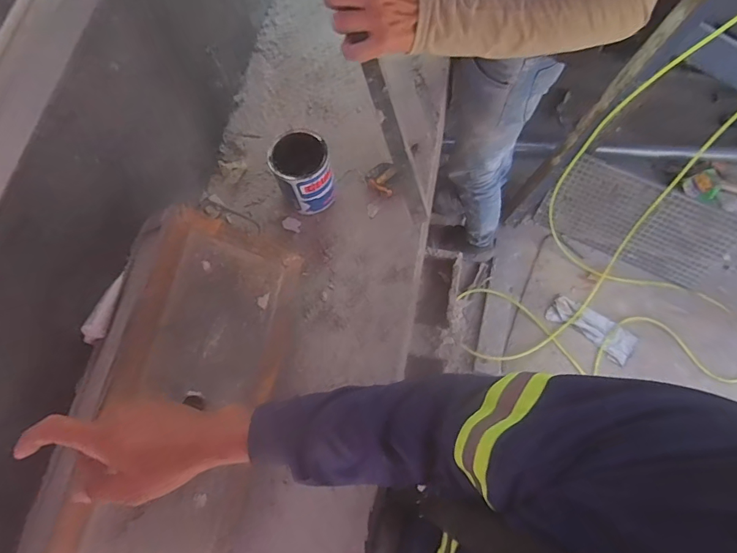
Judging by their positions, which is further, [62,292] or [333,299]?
[333,299]

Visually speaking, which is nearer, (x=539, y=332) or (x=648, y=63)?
(x=648, y=63)

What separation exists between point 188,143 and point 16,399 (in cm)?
45.7

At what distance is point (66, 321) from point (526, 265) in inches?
52.52

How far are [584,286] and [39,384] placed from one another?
1.510 m

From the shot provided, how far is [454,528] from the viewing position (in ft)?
1.199

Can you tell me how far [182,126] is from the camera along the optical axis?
0.768 metres

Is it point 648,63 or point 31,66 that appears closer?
point 31,66

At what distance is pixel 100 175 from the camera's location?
60.1cm

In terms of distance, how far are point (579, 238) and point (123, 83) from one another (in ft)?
4.609

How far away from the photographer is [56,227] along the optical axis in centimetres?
54.1

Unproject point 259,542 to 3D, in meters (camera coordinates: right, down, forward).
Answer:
(-0.158, 0.399, 0.680)

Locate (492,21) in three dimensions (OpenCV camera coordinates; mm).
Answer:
(149, -301, 521)

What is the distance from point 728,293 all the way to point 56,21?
188.5 centimetres

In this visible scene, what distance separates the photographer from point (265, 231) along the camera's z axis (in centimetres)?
84.3

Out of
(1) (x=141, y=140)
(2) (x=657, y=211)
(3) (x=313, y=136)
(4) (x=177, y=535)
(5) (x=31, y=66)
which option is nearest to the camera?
(5) (x=31, y=66)

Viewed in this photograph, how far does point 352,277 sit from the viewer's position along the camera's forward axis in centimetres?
81.1

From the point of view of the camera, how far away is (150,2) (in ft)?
2.074

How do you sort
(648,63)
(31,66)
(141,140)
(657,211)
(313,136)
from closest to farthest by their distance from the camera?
(31,66) < (141,140) < (313,136) < (648,63) < (657,211)

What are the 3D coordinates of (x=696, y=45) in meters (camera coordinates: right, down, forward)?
(0.779, -0.545, 1.008)

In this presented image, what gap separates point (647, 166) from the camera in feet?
5.302

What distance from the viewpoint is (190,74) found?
30.07 inches

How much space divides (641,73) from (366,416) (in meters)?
1.147
